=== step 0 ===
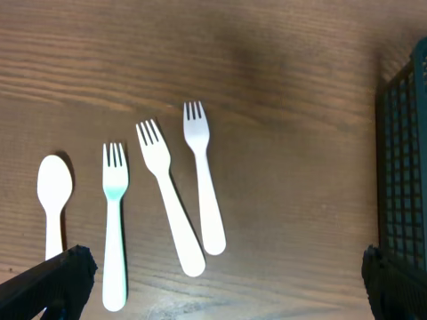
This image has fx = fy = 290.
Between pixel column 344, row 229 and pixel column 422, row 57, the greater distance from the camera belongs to pixel column 344, row 229.
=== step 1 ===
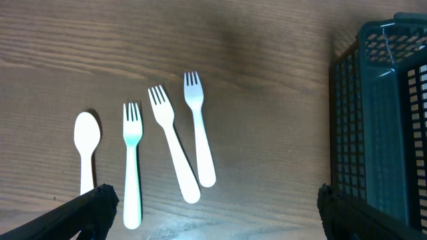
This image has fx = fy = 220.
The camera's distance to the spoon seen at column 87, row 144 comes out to 284 millimetres.
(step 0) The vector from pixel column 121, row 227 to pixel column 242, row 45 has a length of 235 millimetres.
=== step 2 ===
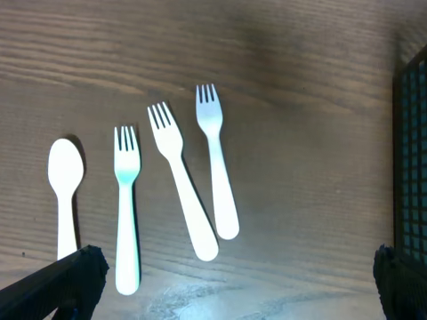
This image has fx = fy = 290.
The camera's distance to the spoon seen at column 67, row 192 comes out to 294 millimetres.
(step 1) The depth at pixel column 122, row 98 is 300 millimetres.
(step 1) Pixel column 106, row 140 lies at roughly 291 millimetres from the camera.
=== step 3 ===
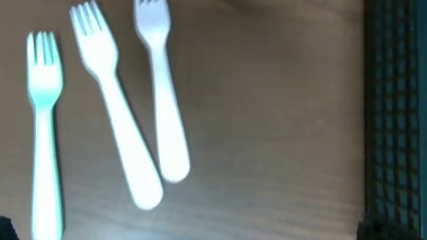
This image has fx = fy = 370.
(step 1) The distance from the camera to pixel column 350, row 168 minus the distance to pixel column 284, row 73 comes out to -62 millimetres.
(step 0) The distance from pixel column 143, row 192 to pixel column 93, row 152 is 67 millimetres.
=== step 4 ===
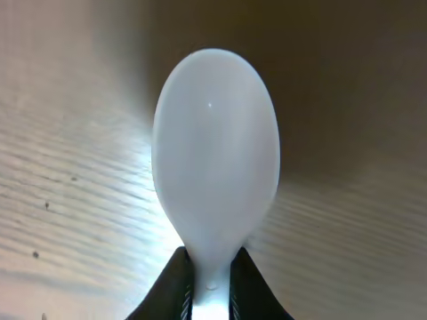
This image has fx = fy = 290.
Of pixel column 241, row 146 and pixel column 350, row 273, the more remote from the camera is pixel column 350, row 273.
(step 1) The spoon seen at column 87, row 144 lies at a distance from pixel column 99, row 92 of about 73 millimetres.
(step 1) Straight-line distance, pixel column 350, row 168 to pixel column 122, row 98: 303 millimetres.
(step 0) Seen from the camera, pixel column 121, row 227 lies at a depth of 292 millimetres.
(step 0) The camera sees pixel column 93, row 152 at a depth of 305 millimetres.
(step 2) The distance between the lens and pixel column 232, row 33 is 312 millimetres.
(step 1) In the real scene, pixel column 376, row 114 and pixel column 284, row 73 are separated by 142 millimetres, point to point.
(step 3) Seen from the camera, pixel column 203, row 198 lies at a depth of 284 millimetres.
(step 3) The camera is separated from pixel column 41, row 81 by 269 millimetres.
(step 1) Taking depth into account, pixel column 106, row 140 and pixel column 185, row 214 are 145 millimetres apart.
